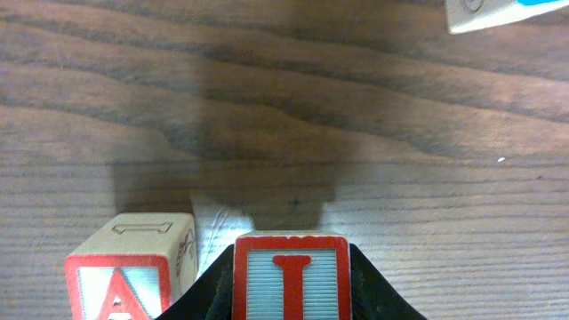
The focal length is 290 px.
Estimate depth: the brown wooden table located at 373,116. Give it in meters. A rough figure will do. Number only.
0.11
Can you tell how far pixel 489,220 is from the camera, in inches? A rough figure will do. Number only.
5
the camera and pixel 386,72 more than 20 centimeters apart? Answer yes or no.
No
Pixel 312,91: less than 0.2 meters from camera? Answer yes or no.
Yes
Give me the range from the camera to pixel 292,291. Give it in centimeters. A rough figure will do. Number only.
7
